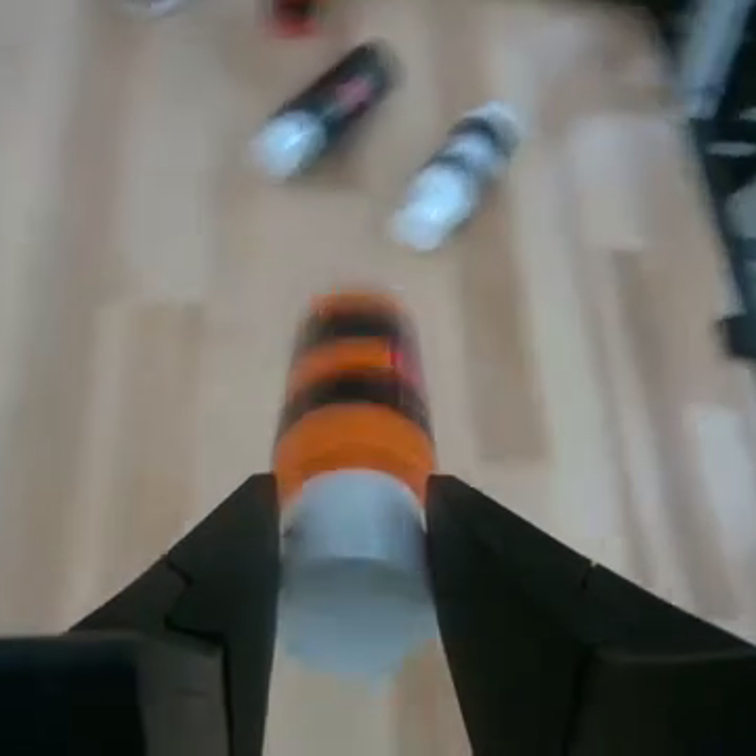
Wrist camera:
Does the white bottle at (450, 185) measure less than 0.84 inches from side to side?
1. No
2. Yes
1
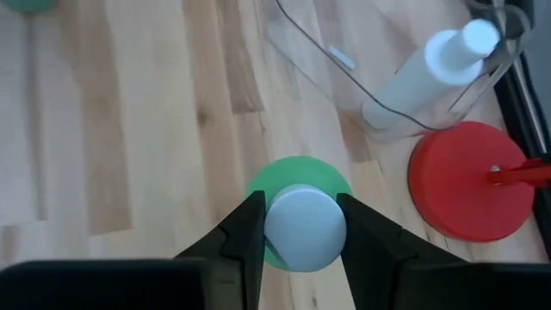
Does the white cap at (305, 224) measure less than 3 inches from side to side?
1. Yes
2. No
1
